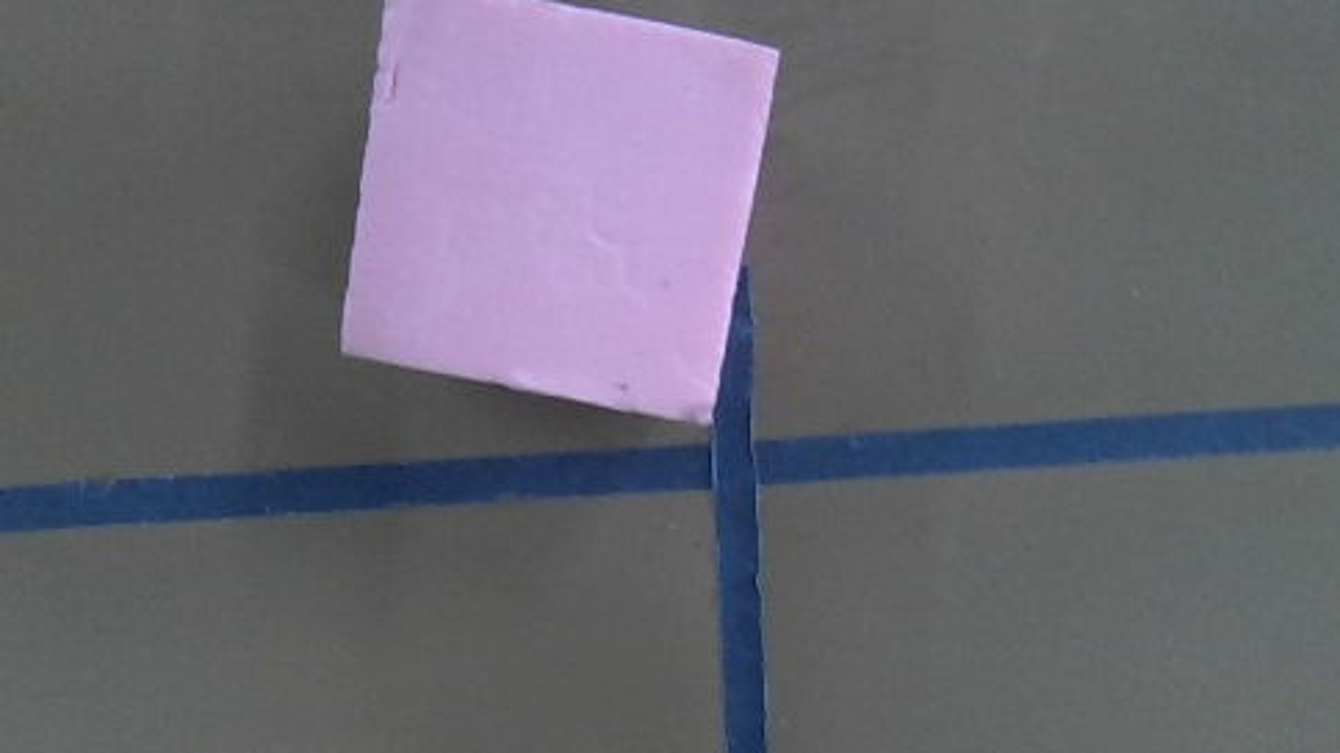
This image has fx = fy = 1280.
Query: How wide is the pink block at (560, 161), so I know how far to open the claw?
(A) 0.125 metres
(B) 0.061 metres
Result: B
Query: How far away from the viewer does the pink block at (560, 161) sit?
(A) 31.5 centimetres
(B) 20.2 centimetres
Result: B
